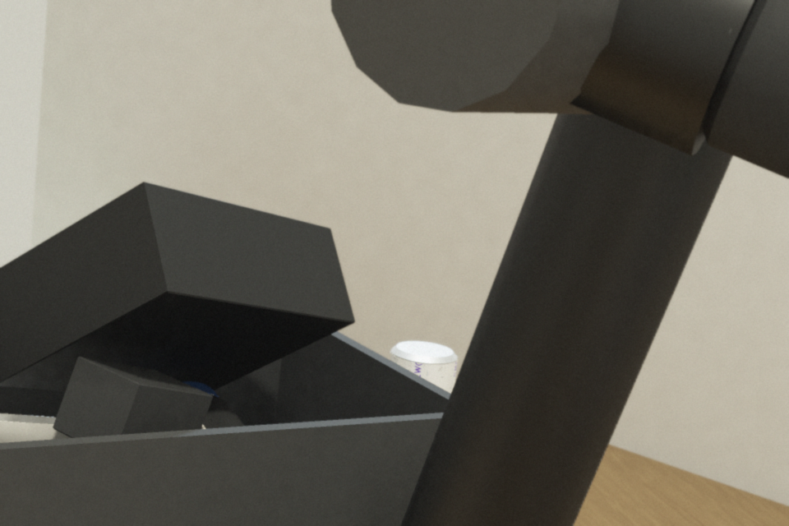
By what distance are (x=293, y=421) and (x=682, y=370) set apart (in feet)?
10.760

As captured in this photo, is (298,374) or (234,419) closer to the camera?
(234,419)

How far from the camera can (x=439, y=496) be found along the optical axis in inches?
23.95

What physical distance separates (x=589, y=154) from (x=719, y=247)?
11.905 feet

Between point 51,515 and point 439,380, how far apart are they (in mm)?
446

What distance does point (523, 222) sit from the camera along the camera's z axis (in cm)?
57.7

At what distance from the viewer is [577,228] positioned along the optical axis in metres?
0.553

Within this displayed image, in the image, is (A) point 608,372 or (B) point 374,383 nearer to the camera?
(A) point 608,372

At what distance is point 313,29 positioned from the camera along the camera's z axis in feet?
16.595

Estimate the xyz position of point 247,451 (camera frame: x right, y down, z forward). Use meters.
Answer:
(-0.079, 0.101, 0.763)

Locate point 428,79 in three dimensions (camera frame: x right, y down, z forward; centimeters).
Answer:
(1.0, -5.5, 42.8)

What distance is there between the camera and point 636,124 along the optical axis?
44.3cm

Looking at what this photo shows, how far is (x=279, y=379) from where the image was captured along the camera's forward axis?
41.59 inches

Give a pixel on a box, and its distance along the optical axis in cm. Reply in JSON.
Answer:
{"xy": [169, 291], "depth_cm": 77.0}

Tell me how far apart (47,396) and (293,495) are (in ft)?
0.847

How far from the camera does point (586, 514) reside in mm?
3738

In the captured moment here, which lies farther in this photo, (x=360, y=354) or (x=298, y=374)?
(x=298, y=374)

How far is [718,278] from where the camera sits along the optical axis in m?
4.081
